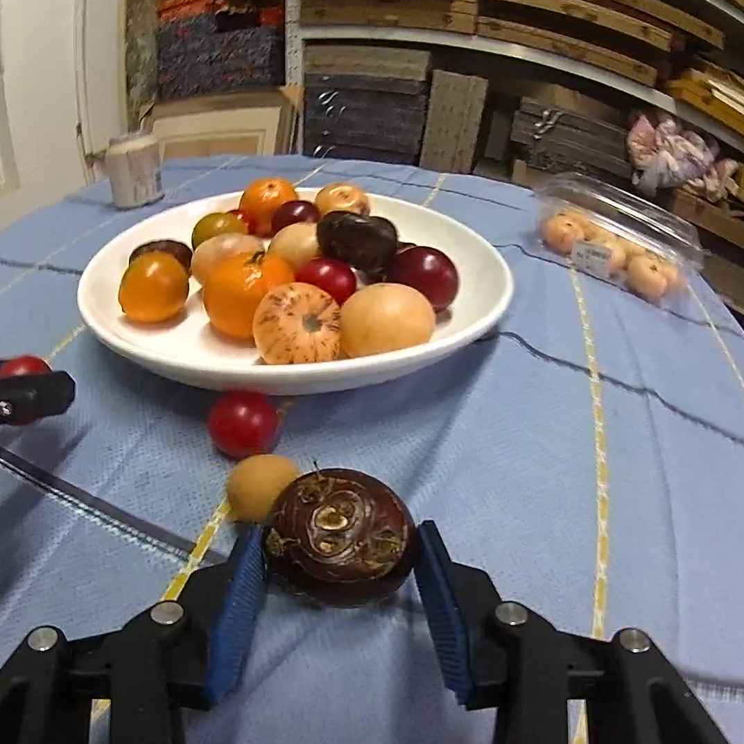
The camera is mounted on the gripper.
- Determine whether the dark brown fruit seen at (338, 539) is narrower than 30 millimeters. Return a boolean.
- false
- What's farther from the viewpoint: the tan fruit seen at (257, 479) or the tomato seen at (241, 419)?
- the tomato
